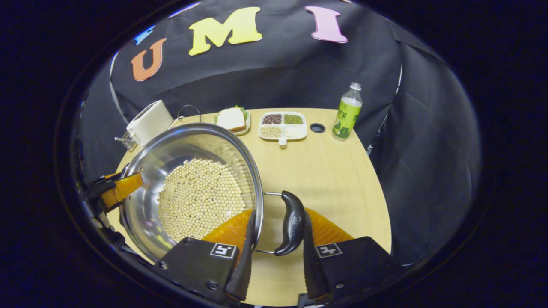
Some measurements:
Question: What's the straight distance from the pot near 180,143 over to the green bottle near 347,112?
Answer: approx. 0.404 m

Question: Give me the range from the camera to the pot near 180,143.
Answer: approx. 0.209 m

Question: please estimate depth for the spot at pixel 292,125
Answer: approx. 0.447 m

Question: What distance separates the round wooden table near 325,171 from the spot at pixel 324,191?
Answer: approx. 0.065 m

